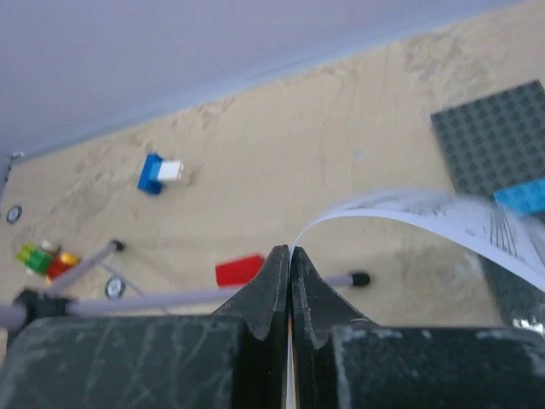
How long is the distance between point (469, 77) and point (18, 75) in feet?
2.417

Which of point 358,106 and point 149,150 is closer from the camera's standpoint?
point 358,106

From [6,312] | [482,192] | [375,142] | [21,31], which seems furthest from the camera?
[21,31]

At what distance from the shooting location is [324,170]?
1.706 feet

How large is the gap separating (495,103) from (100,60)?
60.7 centimetres

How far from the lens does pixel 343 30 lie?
1.875 ft

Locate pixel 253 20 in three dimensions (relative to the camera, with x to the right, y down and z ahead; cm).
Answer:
(-2.8, -27.7, 56.0)

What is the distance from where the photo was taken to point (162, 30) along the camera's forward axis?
58.2 centimetres

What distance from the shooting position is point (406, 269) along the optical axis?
424 mm

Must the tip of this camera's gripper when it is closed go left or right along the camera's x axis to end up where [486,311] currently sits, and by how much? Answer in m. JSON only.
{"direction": "right", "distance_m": 0.219}

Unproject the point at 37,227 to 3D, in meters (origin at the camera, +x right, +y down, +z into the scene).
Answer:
(-0.454, 0.044, 0.737)

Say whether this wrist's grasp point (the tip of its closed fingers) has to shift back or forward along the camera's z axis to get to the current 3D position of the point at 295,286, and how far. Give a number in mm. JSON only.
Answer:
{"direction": "back", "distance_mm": 47}

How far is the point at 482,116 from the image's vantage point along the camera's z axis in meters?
0.432

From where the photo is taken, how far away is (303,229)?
1.633ft

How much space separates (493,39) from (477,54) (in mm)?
30

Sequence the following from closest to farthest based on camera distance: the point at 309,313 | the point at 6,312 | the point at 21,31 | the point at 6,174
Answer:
the point at 309,313 → the point at 6,312 → the point at 21,31 → the point at 6,174

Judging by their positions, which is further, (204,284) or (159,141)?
(159,141)

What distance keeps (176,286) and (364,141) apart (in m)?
0.344

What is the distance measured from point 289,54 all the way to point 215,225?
12.05 inches

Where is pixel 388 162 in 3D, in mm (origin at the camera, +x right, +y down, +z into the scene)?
(155, -56, 484)

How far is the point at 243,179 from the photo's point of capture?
1.879 feet

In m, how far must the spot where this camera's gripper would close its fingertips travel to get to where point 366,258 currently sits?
0.323

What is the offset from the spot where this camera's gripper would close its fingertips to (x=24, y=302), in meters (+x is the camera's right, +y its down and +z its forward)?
(-0.212, 0.054, 0.167)

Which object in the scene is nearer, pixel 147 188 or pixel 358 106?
pixel 358 106

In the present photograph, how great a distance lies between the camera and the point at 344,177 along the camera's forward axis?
1.647 feet

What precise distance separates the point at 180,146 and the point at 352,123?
0.304m

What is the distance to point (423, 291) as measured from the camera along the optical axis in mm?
407
